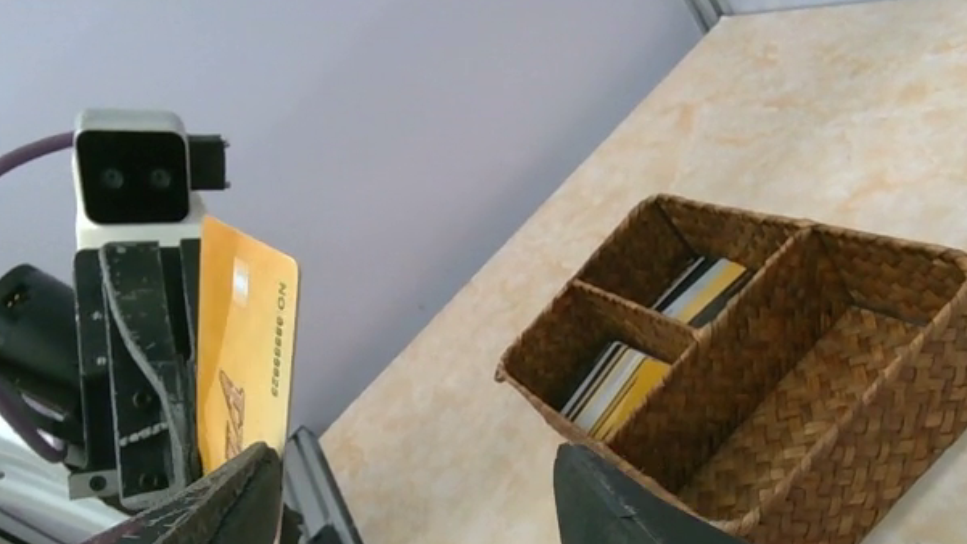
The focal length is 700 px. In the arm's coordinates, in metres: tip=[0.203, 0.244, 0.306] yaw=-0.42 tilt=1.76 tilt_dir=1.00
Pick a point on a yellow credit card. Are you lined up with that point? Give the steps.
Yellow credit card: at (246, 271)
Where the gripper would land if it went straight down: below the image
Gap right in the image: about -0.016 m
Gap up in the image: about 0.034 m
Image right, in the arm's axes = (cos(yaw), sin(yaw)) = (cos(-0.42), sin(-0.42)) = (0.913, -0.408)
Image up, in the arm's axes = (-sin(yaw), cos(yaw)) = (0.408, 0.913)
Move = gap right * image right + gap up * image up = -0.016 * (0.913, -0.408) + 0.034 * (0.408, 0.913) = (-0.001, 0.038) m
Goal = tip + move = (0.203, 0.244) + (-0.001, 0.038) = (0.202, 0.282) m
Length of the move = sqrt((-0.001)^2 + 0.038^2) = 0.038 m
Lined up (within 0.02 m)? 0.038 >= 0.02, so no
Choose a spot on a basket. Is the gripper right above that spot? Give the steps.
Basket: at (829, 383)
Where the gripper would land if it went straight down: below the image
Gap right in the image: about 0.101 m
Gap up in the image: about 0.231 m
Image right, in the arm's axes = (cos(yaw), sin(yaw)) = (cos(-0.42), sin(-0.42)) = (0.913, -0.408)
Image up, in the arm's axes = (-sin(yaw), cos(yaw)) = (0.408, 0.913)
Move = gap right * image right + gap up * image up = 0.101 * (0.913, -0.408) + 0.231 * (0.408, 0.913) = (0.186, 0.170) m
Goal = tip + move = (0.203, 0.244) + (0.186, 0.170) = (0.389, 0.414) m
Length of the move = sqrt(0.186^2 + 0.170^2) = 0.252 m
Lined up (within 0.02 m)? 0.252 >= 0.02, so no
